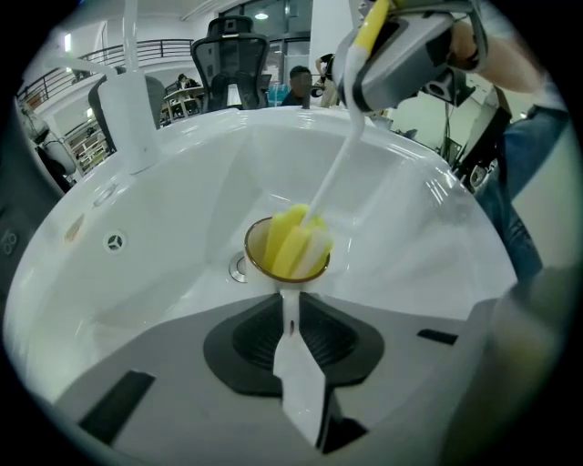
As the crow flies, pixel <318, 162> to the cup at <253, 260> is 20.4 cm.
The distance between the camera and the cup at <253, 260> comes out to 11.4 cm.
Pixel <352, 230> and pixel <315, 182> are 11.6 cm apart.
